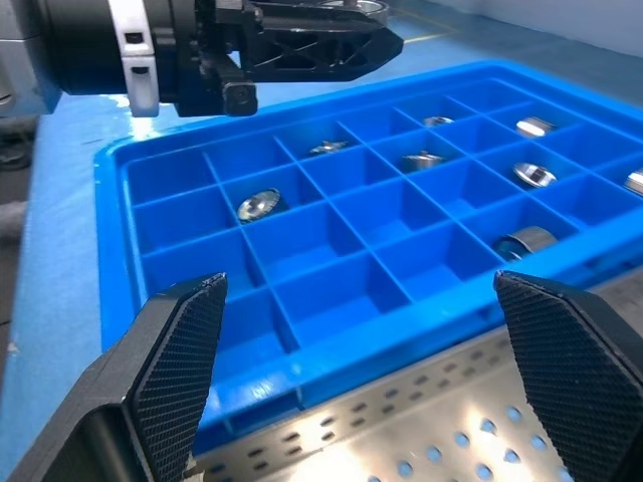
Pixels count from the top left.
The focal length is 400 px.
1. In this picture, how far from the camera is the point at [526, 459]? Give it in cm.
17.5
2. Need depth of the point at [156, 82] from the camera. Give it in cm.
16.1
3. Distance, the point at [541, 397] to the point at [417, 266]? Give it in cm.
15.8
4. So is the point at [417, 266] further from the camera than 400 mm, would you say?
No
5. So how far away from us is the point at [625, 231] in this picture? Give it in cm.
19.3
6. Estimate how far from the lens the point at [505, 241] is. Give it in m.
0.227
